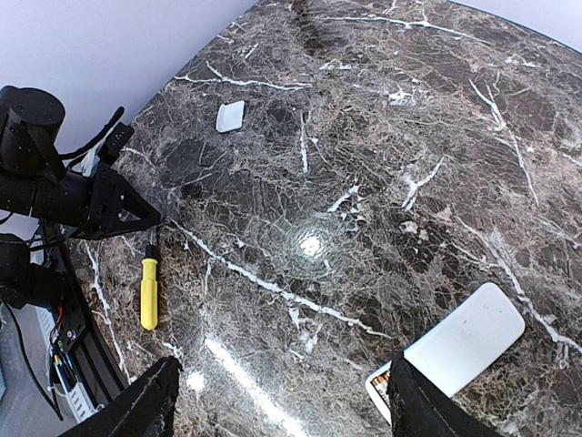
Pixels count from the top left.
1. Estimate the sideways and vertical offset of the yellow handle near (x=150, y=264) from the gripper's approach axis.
Left: 0.155 m, down: 0.106 m
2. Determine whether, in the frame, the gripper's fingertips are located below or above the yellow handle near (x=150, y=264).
Below
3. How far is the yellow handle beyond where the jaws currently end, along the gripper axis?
0.220 m
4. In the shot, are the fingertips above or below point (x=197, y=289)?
Below
